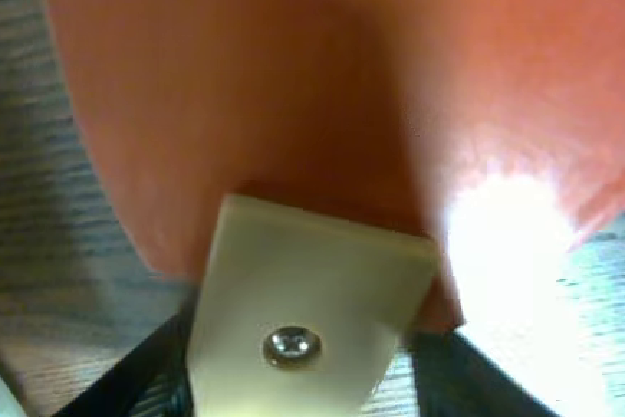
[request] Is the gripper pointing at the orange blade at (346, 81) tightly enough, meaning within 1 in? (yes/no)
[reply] no
